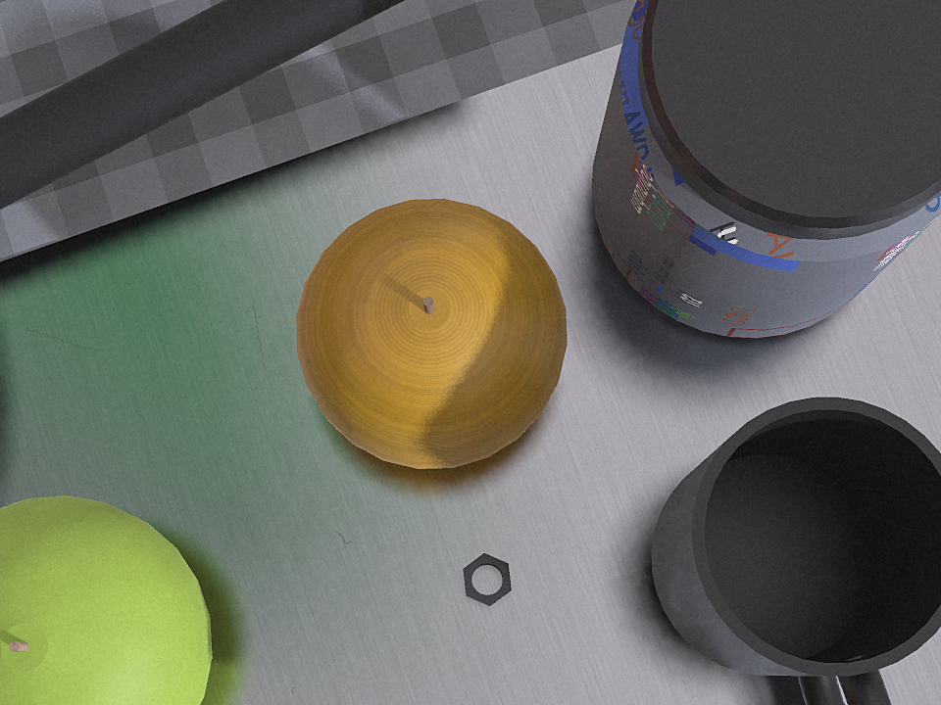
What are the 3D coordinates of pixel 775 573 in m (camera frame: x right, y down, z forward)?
(0.086, 0.062, 0.519)

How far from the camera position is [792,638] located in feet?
1.694

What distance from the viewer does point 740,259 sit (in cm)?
44.2

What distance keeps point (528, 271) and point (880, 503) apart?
115 mm

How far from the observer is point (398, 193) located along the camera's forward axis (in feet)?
1.779

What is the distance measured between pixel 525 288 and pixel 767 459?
3.83 inches

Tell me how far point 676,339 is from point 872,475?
77mm

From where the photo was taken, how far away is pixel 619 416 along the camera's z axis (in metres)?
0.531

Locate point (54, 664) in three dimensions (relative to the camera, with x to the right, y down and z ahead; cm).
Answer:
(-10.1, 7.6, 44.7)

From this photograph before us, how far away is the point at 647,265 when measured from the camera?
0.499 meters

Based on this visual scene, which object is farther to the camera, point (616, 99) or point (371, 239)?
point (371, 239)

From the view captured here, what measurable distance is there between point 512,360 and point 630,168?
0.059 meters

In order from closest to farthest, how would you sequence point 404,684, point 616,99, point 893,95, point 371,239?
1. point 893,95
2. point 616,99
3. point 371,239
4. point 404,684

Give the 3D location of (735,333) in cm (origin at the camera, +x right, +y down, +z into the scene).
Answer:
(7.5, -0.5, 52.3)

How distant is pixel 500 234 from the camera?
1.583 feet

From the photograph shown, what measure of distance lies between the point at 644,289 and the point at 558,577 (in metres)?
0.085

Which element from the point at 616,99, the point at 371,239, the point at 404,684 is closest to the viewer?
the point at 616,99

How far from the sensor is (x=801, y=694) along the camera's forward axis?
51.8 centimetres

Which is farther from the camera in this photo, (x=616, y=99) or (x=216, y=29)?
(x=216, y=29)

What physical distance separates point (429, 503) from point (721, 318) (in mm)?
98

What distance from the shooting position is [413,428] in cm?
47.4

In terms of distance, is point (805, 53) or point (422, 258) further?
point (422, 258)

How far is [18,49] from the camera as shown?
1.805 ft
